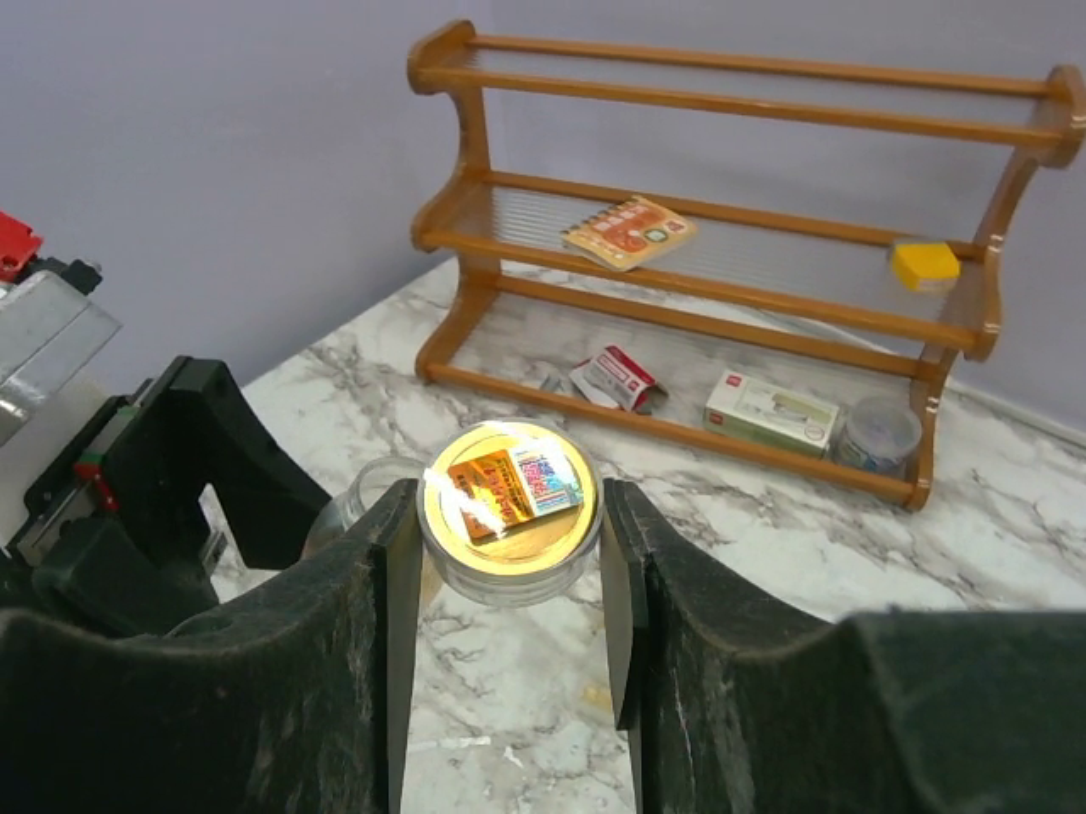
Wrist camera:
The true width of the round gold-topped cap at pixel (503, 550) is 36 mm.
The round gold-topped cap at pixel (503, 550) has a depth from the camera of 132 mm.
